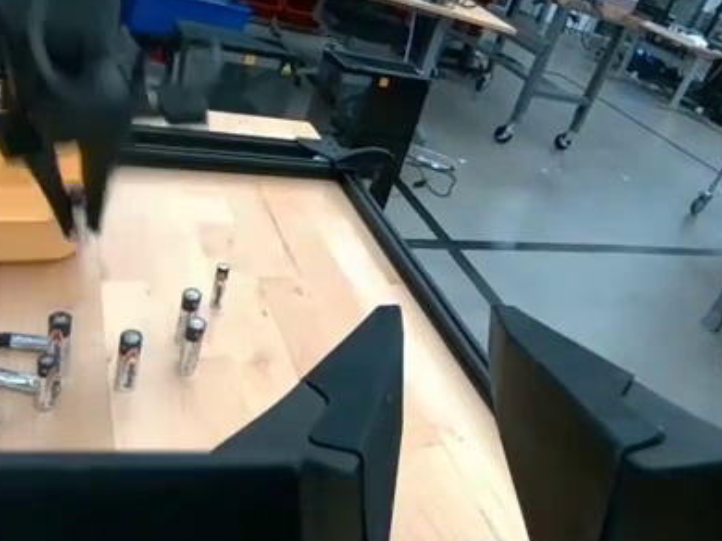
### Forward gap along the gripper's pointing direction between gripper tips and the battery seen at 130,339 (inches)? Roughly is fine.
Around 10 in to go.

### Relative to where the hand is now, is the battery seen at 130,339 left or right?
Left for the battery seen at 130,339.

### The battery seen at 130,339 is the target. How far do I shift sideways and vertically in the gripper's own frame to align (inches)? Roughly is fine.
Move 7 in left and 6 in down.

